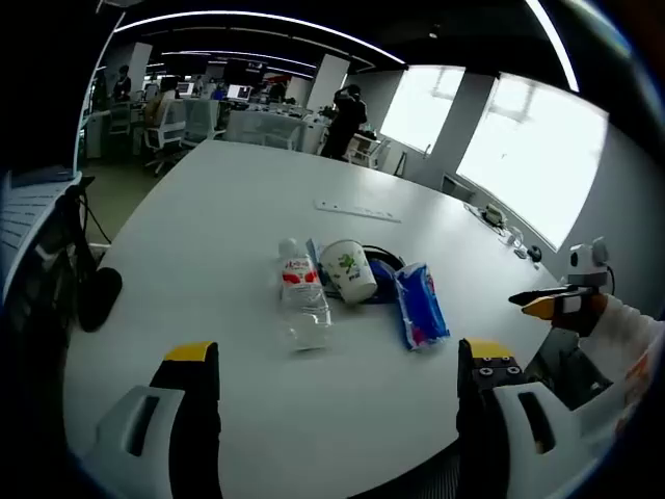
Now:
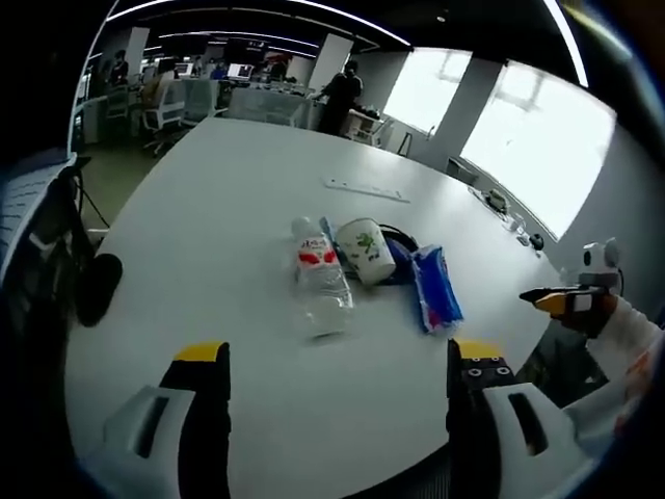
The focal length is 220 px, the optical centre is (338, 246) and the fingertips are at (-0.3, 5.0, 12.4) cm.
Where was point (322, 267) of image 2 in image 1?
[303, 287]
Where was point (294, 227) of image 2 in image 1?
[281, 248]
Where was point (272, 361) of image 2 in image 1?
[257, 371]
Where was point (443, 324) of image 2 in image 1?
[428, 341]
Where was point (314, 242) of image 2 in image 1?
[296, 263]
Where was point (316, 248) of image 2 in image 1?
[298, 269]
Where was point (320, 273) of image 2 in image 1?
[301, 292]
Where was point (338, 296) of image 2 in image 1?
[316, 314]
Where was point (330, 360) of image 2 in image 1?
[311, 373]
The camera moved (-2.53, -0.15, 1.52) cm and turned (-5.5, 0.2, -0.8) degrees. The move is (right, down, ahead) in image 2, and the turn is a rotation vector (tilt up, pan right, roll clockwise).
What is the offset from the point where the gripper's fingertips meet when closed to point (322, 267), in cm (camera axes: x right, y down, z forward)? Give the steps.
In image 1: (303, 287)
Lens distortion: small
Without the rotation = (303, 287) rotated by (5.5, -0.2, 0.8) degrees = (302, 265)
Disparity in x = 302 - 322 = -20 px
Pixels from centre = 302 - 338 = -36 px
Depth = (focal length * move right - pixels from centre * move ahead) / disparity = (220 * (-2.53) - (-36) * 1.52) / (-20) = (-556.6 - (-54.72)) / (-20) = -501.88 / (-20) = 25.1 cm
Right of the camera = (x - centre x) * depth / focal length = (322 - 338) * 25.1 / 220 = -1.8 cm
Down from the camera = (y - centre y) * depth / focal length = (267 - 246) * 25.1 / 220 = 2.4 cm
From the fingertips = (right, down, depth) - fingertips = (-1.8, 2.4, 25.1) - (-0.3, 5.0, 12.4) = (-1.5, -2.6, 12.7) cm
Between the fingers? no
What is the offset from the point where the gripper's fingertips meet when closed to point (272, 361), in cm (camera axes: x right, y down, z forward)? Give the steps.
In image 1: (257, 371)
Lens distortion: too large to triangulate
Depth: about 19.9 cm
Right of the camera: about -6.9 cm
Down from the camera: about 11.9 cm
From the fingertips = (right, down, depth) - fingertips = (-6.9, 11.9, 19.9) - (-0.3, 5.0, 12.4) = (-6.6, 6.9, 7.5) cm
Between the fingers? no
